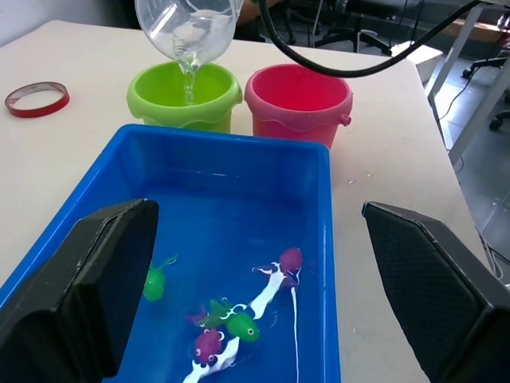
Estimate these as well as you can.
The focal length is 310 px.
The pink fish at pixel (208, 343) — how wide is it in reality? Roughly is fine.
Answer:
0.02 meters.
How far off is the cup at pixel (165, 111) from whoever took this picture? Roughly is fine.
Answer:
0.30 meters.
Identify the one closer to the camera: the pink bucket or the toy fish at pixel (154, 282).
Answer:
The toy fish.
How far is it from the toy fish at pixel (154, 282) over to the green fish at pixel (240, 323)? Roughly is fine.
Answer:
0.07 meters.
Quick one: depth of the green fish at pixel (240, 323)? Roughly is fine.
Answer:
0.22 meters.
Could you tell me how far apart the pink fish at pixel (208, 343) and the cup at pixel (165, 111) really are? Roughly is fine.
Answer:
0.21 meters.
